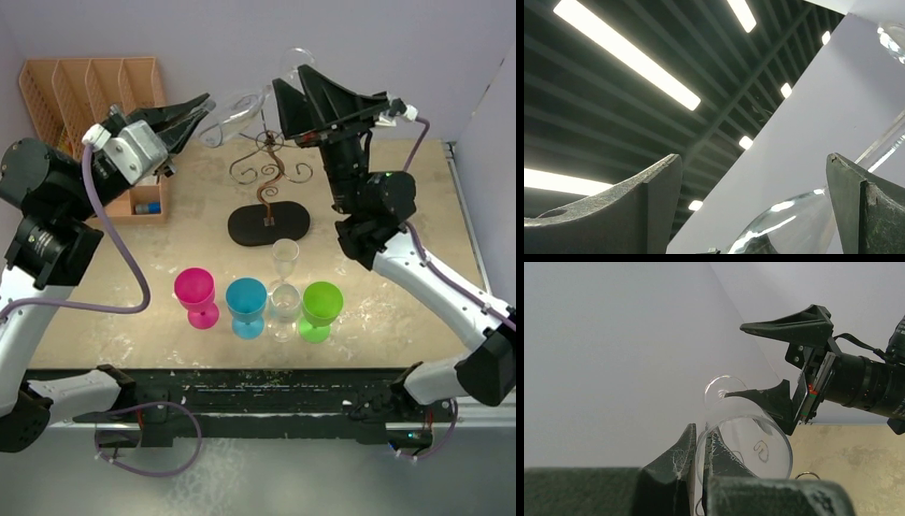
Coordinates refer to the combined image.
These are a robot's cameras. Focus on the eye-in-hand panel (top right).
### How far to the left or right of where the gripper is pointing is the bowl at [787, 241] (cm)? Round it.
Right 2cm.

